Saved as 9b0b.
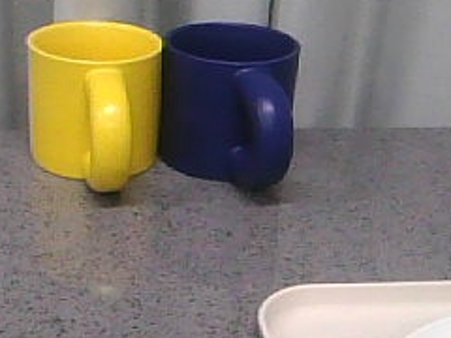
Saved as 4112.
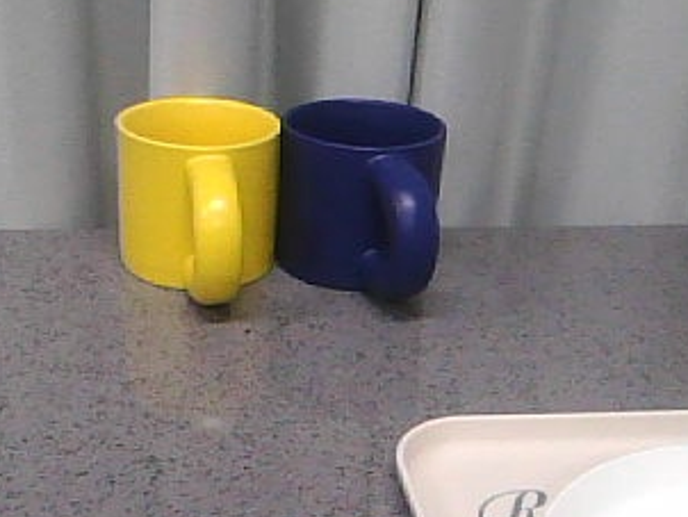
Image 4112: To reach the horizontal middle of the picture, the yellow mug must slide right.
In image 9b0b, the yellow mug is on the left.
